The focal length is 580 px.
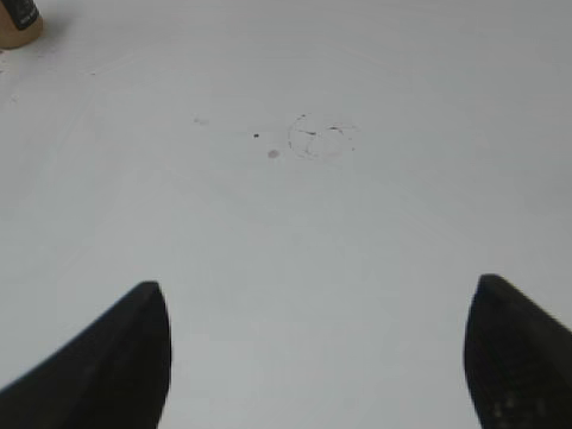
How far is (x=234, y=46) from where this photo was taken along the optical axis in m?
0.517

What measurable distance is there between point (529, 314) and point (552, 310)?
11.01 inches

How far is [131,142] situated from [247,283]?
0.530ft

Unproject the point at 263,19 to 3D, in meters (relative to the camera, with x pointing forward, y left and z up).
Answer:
(0.536, 0.020, 0.179)

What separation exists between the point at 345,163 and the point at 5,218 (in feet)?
0.811

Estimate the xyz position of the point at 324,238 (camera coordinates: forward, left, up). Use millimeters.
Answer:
(396, -26, -16)

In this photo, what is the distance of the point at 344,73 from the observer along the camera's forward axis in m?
0.485

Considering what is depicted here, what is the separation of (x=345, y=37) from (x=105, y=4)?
0.773 ft

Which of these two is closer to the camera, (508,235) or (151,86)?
(508,235)

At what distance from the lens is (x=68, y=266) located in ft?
1.332

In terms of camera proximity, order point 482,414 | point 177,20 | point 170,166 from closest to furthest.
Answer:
point 482,414 < point 170,166 < point 177,20

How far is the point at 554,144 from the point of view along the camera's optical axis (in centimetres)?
42.0

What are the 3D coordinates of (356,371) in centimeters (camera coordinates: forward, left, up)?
(34.2, -4.1, -9.2)

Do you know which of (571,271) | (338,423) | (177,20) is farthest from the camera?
(177,20)

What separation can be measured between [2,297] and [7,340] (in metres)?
0.032

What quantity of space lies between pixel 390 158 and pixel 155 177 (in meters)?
0.176

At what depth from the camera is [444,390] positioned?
0.330 metres

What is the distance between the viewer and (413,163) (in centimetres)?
42.4

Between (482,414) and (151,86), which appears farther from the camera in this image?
(151,86)

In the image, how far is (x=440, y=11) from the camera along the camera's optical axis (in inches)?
20.38

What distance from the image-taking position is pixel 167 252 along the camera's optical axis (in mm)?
404

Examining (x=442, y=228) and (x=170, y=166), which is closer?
(x=442, y=228)

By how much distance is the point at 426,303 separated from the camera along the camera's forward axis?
361mm
